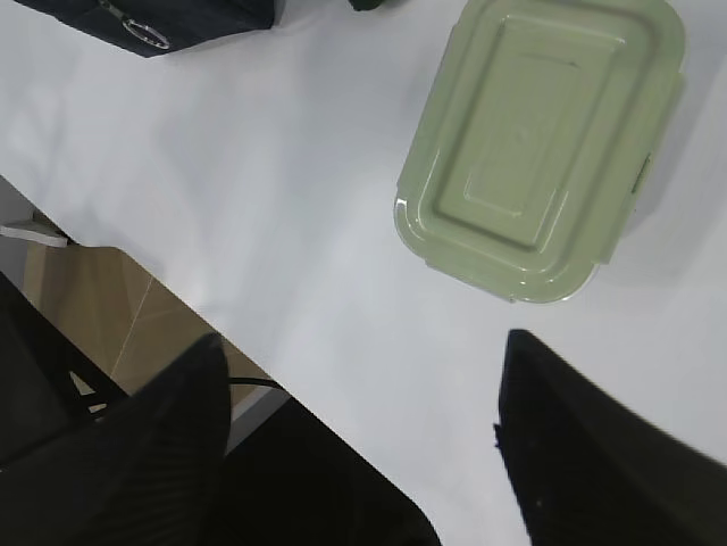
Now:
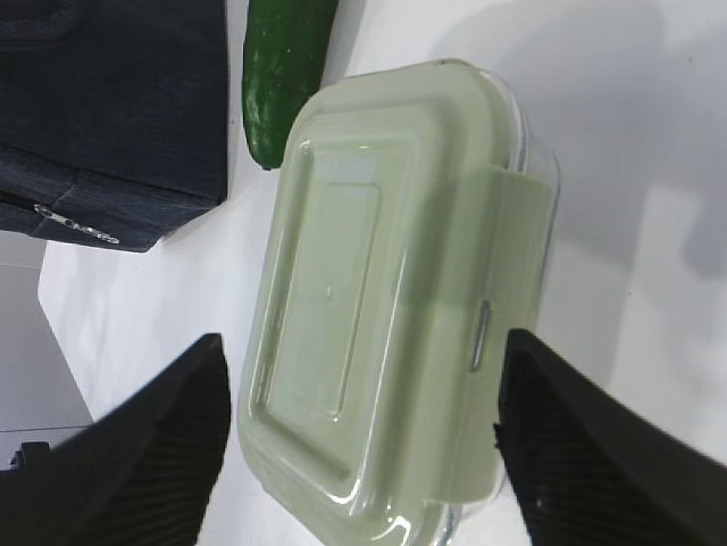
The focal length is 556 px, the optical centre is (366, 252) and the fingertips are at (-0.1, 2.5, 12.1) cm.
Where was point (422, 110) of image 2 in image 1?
[633, 24]
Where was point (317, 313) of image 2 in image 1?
[504, 146]
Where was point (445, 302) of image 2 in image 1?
[627, 151]
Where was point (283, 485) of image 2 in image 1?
[454, 259]
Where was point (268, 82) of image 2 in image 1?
out of view
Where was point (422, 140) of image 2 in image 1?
[630, 45]
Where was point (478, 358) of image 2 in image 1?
[636, 187]
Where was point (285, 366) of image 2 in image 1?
[463, 181]
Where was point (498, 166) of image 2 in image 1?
[678, 72]
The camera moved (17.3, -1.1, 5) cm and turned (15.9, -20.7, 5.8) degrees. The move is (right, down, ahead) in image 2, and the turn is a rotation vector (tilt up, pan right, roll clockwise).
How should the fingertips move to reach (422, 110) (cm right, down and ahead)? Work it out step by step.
Same point in image 1: (633, 24)
Lens distortion: small
With the camera's turn undone = (633, 24) rotated by (-15.9, 20.7, -5.8) degrees = (880, 113)
Shift in x = 880 − 422 = 458 px
Pixels from centre = 880 − 366 = 514 px
Depth = (focal length × move right − pixels from centre × move ahead) ÷ shift = (556 × 17.3 − 514 × 5) ÷ 458 = (9618.8 − 2570) ÷ 458 = 7048.8 ÷ 458 = 15.4 cm
Right of the camera = (x − centre x) × depth ÷ focal length = (422 − 366) × 15.4 ÷ 556 = 1.6 cm
Down from the camera = (y − centre y) × depth ÷ focal length = (110 − 252) × 15.4 ÷ 556 = -3.9 cm
Offset = (right, down, depth) − fingertips = (1.6, -3.9, 15.4) − (-0.1, 2.5, 12.1) = (1.7, -6.4, 3.3) cm
Would closing now pinch that exact spot? no
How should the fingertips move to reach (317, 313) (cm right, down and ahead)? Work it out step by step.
Same point in image 1: (504, 146)
Lens distortion: small
With the camera's turn undone = (504, 146) rotated by (-15.9, 20.7, -5.8) degrees = (739, 272)
Shift in x = 739 − 317 = 422 px
Pixels from centre = 739 − 366 = 373 px
Depth = (focal length × move right − pixels from centre × move ahead) ÷ shift = (556 × 17.3 − 373 × 5) ÷ 422 = (9618.8 − 1865) ÷ 422 = 7753.8 ÷ 422 = 18.4 cm
Right of the camera = (x − centre x) × depth ÷ focal length = (317 − 366) × 18.4 ÷ 556 = -1.6 cm
Down from the camera = (y − centre y) × depth ÷ focal length = (313 − 252) × 18.4 ÷ 556 = 2.0 cm
Offset = (right, down, depth) − fingertips = (-1.6, 2.0, 18.4) − (-0.1, 2.5, 12.1) = (-1.5, -0.5, 6.3) cm
Would closing now pinch that exact spot? no
